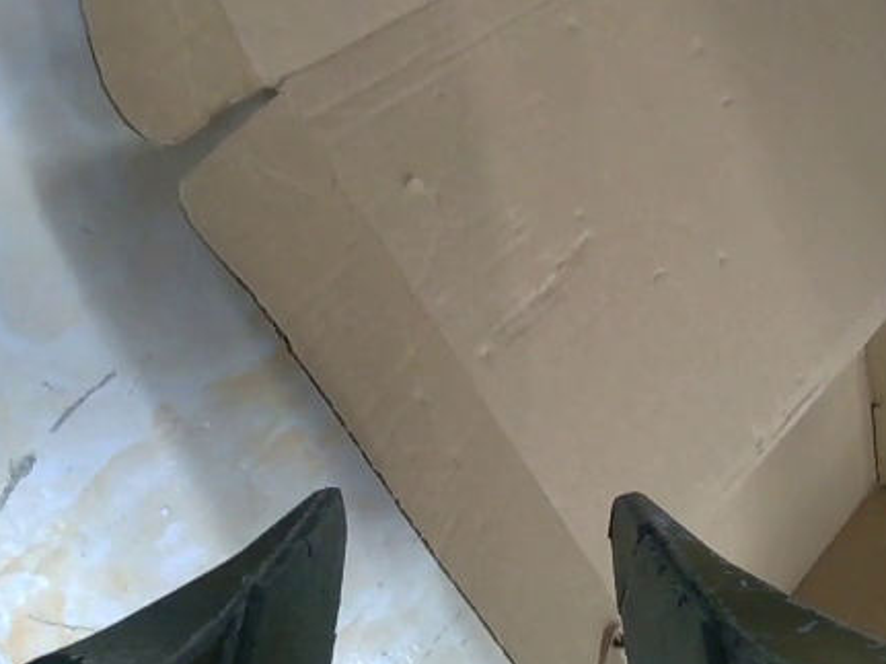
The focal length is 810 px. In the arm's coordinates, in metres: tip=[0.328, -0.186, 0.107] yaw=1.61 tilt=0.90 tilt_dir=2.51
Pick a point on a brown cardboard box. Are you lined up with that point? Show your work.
Brown cardboard box: pixel (588, 198)
Where the gripper would land, going straight down: (281, 422)
Gap right in the picture ≈ 0.087 m
Gap up in the picture ≈ 0.062 m
Picture right, in the arm's axes = (cos(yaw), sin(yaw)) = (cos(1.61), sin(1.61)) = (-0.039, 0.999)
Picture up, in the arm's axes = (-sin(yaw), cos(yaw)) = (-0.999, -0.039)
Move = gap right × picture right + gap up × picture up = 0.087 × (-0.039, 0.999) + 0.062 × (-0.999, -0.039) = (-0.065, 0.084) m
New position = tip + move = (0.328, -0.186) + (-0.065, 0.084) = (0.263, -0.102) m
Length of the move = √((-0.065)² + 0.084²) = 0.106 m
Lined up (within 0.02 m)? 0.106 ≥ 0.02, so no
